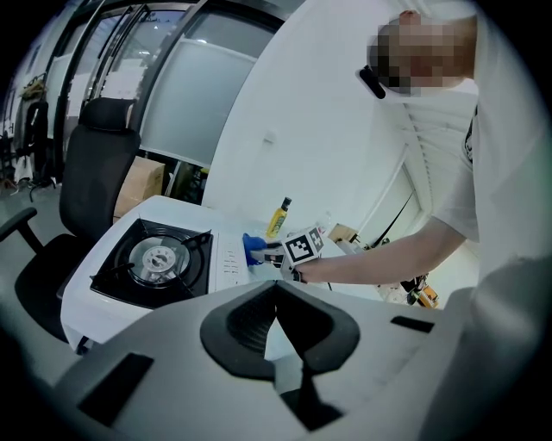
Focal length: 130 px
**Checking: how far is pixel (x=288, y=244) from the cloth @ (x=251, y=246)? I need it in centimeters. Number only.**
12.8

**For this image, determine the depth of the cloth @ (x=251, y=246). I need it in centimeters. Number only.**
36.9

**From where this photo was taken, how far away is pixel (x=348, y=233)? I need it in centimeters. Number only.**
190.1

**Quick one: depth of pixel (x=156, y=235)? I need it in centimeters. Number only.**
23.7

